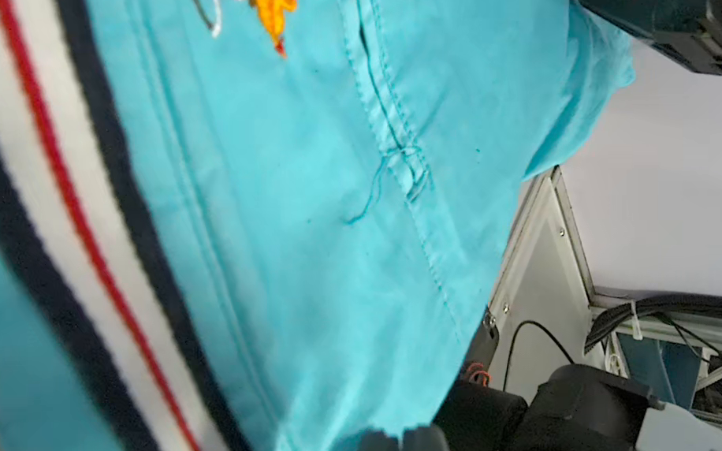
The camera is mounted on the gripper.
Of the spot at (261,68) and the spot at (366,160), the lower depth value goes to the spot at (261,68).
The spot at (426,243) lies at roughly 164 mm from the camera.
Comparing the spot at (150,30) with the spot at (617,215), the nearer to the camera is the spot at (150,30).
From the viewpoint of this photo, the spot at (270,158) is 104 mm away.
The distance between the lens and the spot at (448,332) is 176 mm.
The distance from the spot at (617,215) to the spot at (448,332) is 488 mm.
